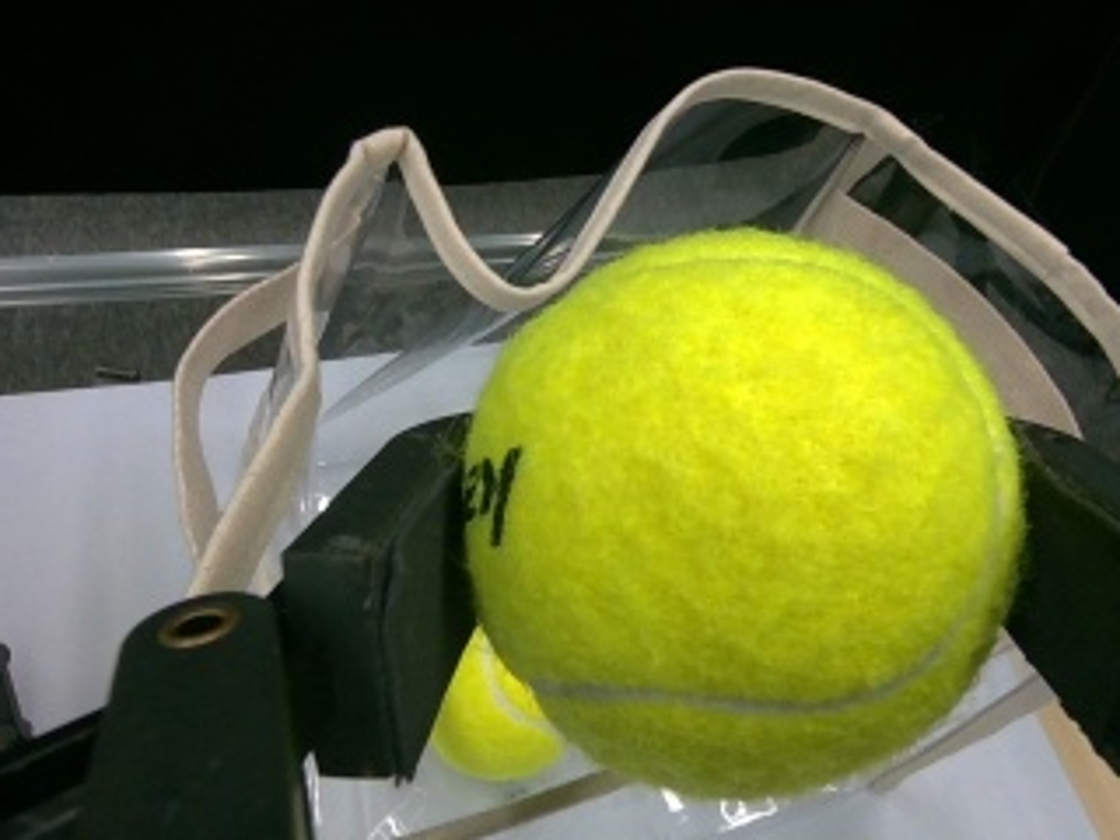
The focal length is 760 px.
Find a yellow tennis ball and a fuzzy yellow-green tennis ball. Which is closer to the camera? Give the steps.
Yellow tennis ball: pixel (498, 743), depth ~ 26.5 cm
Fuzzy yellow-green tennis ball: pixel (743, 530), depth ~ 7.0 cm
Comparison: 7.0 < 26.5
Closer to the camera: fuzzy yellow-green tennis ball
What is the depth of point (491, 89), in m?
1.048
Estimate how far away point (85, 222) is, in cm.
118.6
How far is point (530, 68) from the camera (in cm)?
103.6
